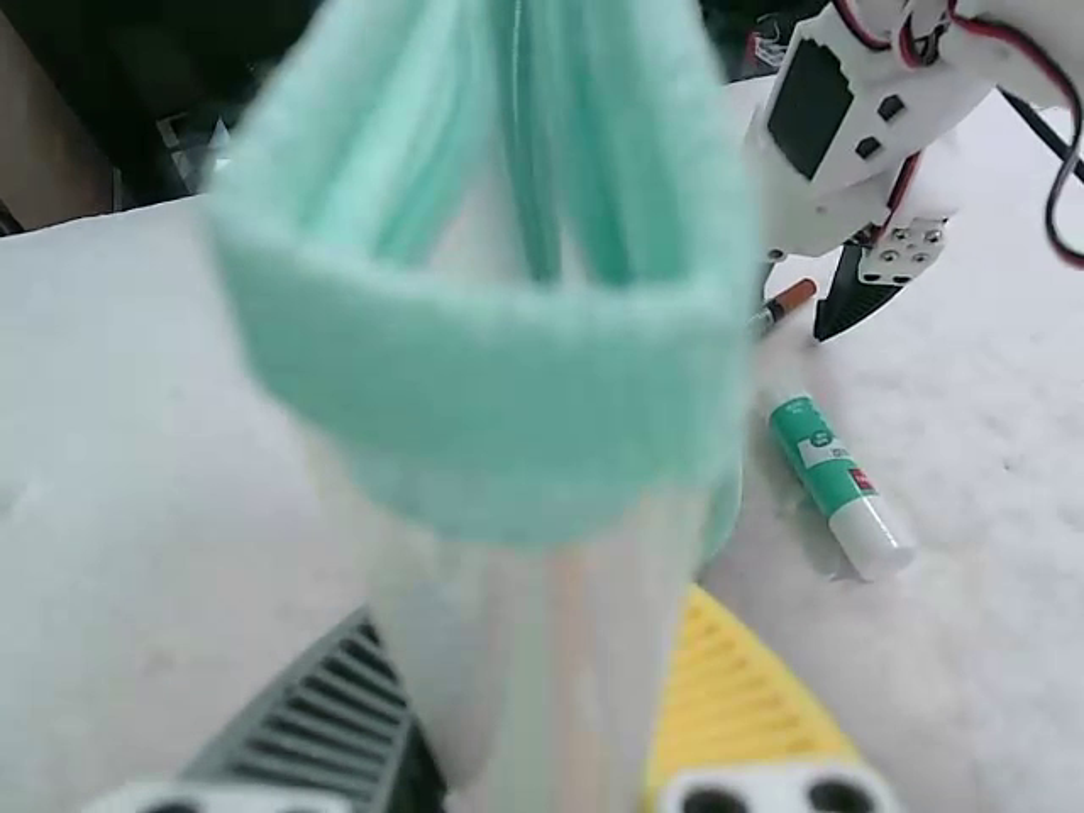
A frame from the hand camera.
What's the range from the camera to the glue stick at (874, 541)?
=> Approximately 0.250 metres
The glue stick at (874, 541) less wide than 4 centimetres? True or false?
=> True
